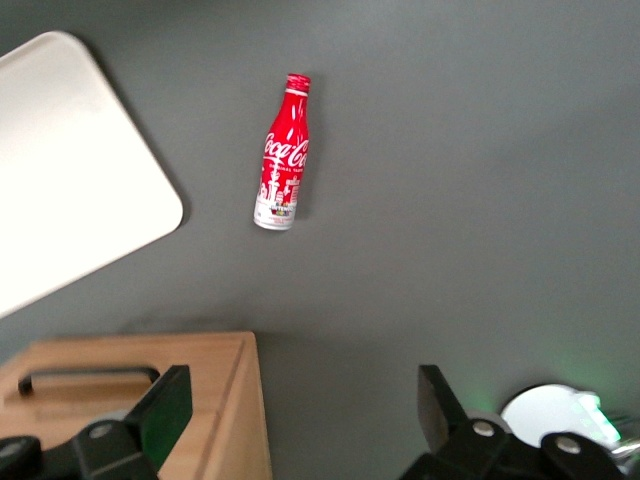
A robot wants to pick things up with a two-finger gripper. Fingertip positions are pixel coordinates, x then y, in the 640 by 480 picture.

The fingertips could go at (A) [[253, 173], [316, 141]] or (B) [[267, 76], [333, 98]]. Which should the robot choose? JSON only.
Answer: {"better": "A", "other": "off_balance"}

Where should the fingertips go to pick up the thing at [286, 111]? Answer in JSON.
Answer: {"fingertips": [[258, 148], [313, 160]]}

